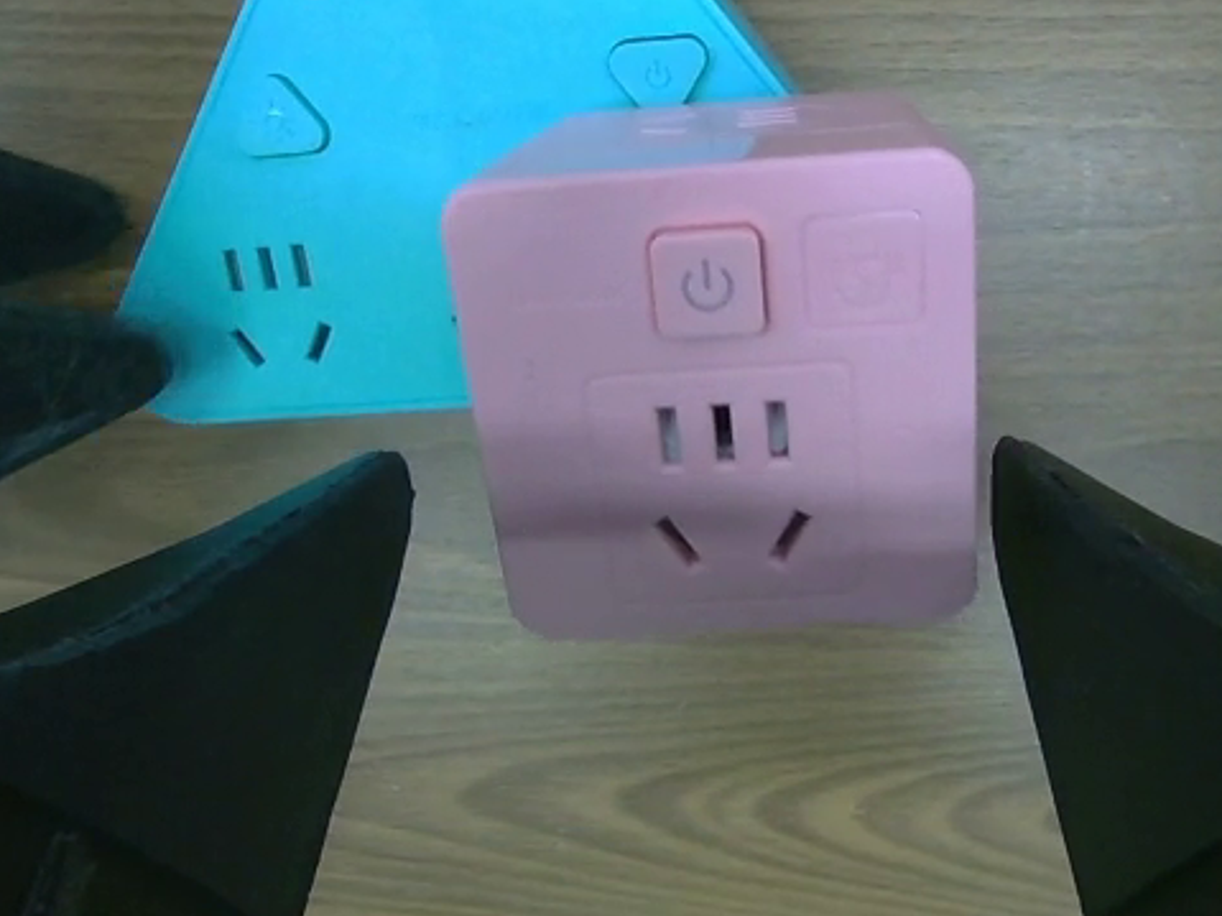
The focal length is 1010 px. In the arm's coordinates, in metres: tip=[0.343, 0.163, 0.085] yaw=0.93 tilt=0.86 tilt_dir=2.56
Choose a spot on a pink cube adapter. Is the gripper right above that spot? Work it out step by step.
Pink cube adapter: at (715, 358)
Spot straight below the gripper: (696, 469)
Error right in the image ~ 0.007 m
Error up in the image ~ 0.018 m
Image right, in the arm's axes = (cos(yaw), sin(yaw)) = (cos(0.93), sin(0.93)) = (0.598, 0.802)
Image up, in the arm's axes = (-sin(yaw), cos(yaw)) = (-0.802, 0.598)
Move = error right * image right + error up * image up = 0.007 * (0.598, 0.802) + 0.018 * (-0.802, 0.598) = (-0.010, 0.016) m
Target = tip + move = (0.343, 0.163) + (-0.010, 0.016) = (0.333, 0.179) m
Length of the move = sqrt((-0.010)**2 + 0.016**2) = 0.019 m
Lined up (within 0.02 m)? 0.019 < 0.02, so yes
